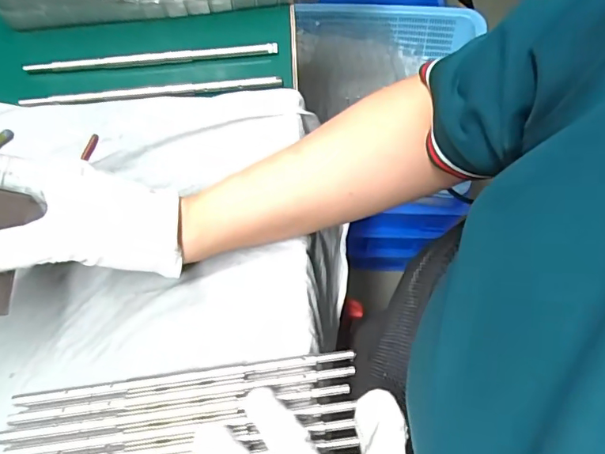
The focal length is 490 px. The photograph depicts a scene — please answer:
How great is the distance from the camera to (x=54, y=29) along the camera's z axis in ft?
1.371

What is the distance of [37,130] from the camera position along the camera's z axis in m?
0.383

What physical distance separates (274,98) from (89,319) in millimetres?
214

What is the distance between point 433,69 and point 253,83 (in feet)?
0.506

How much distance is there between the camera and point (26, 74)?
1.329ft

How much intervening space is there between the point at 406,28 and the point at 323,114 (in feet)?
0.740

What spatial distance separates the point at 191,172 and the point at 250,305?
11.6cm

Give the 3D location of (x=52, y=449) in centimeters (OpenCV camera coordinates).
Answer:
(-14.9, 13.3, 29.3)

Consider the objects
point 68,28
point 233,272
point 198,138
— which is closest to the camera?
point 233,272

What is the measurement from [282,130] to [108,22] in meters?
0.187

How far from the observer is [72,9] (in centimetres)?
40.5

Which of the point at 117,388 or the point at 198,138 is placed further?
the point at 198,138

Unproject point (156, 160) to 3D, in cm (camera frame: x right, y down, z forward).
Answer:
(-11.1, -5.0, 37.3)

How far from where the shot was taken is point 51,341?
32.3 centimetres

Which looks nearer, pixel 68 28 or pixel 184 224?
pixel 184 224

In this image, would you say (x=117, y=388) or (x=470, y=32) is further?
(x=470, y=32)

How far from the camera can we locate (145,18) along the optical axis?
428 millimetres

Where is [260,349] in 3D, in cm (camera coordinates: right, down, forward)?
(-2.7, 7.9, 31.8)

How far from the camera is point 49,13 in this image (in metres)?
0.407

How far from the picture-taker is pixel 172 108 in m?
0.387

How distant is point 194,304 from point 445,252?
0.658 feet

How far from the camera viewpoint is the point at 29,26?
0.413m

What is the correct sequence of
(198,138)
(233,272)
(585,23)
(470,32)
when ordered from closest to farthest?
(585,23), (233,272), (198,138), (470,32)
